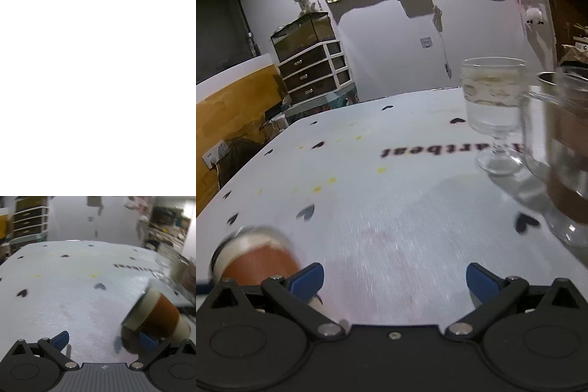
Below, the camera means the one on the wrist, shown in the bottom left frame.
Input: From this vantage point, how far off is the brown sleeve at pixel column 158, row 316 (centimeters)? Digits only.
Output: 12.5
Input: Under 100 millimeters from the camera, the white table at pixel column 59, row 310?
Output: No.
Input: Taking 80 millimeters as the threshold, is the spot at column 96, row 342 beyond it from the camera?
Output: Yes.
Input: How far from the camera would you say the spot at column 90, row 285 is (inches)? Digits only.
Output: 10.8
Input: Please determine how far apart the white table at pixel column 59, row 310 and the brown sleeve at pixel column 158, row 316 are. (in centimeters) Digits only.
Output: 16.9
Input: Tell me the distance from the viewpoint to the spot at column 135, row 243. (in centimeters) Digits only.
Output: 123.1
